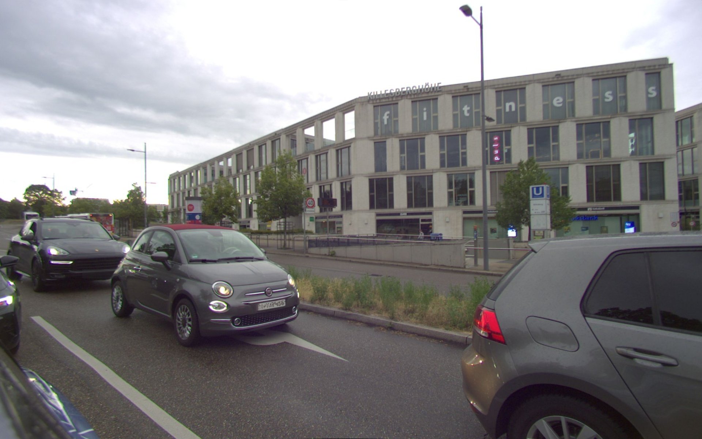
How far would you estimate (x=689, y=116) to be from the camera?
4659cm

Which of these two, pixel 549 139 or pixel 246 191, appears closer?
pixel 549 139

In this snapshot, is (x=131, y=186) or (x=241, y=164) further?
(x=241, y=164)

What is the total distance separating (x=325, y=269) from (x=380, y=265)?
9.33ft

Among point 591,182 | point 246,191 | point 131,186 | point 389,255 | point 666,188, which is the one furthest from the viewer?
point 246,191

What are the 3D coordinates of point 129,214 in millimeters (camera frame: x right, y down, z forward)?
(-25795, -429, 43557)

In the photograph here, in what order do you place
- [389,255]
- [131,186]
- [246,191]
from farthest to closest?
[246,191]
[131,186]
[389,255]

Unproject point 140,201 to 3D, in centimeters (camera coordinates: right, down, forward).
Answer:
(-2523, -207, 4479)

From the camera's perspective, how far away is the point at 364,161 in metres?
40.5

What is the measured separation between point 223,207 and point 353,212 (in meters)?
15.6

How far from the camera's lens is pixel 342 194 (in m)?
43.4

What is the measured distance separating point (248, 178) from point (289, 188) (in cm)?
4007

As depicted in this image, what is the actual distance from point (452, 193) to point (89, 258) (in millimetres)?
40171

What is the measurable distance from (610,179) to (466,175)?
1267 cm

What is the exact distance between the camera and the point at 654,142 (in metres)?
32.6

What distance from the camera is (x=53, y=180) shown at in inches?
2616

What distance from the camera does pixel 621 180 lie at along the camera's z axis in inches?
1314

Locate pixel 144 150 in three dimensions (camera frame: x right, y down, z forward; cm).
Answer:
(-2180, -714, 3952)

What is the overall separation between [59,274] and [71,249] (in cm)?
63

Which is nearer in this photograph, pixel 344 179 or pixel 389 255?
pixel 389 255

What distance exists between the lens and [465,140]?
123 feet

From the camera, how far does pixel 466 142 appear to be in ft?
123

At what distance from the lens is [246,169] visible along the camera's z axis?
6207 cm
